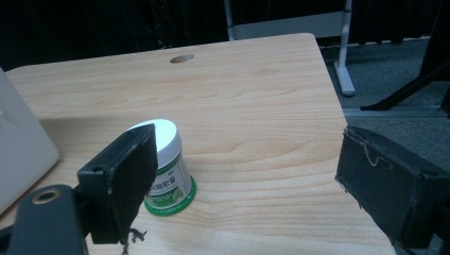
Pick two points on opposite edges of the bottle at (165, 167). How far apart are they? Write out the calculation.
Real size ~ 6.5 cm
Edges: (158, 119), (173, 214)
Apparent size = sqrt((173 - 158)**2 + (214 - 119)**2) = 96 px
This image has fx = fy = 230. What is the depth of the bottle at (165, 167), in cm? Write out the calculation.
Depth = focal length * real size / apparent size = 230 * 6.5 / 96 = 15.6 cm
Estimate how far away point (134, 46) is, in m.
1.729
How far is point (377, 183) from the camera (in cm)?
7.5
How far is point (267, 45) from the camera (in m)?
0.429
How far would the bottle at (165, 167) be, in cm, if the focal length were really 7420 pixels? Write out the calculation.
Depth = focal length * real size / apparent size = 7420 * 6.5 / 96 = 502.4 cm
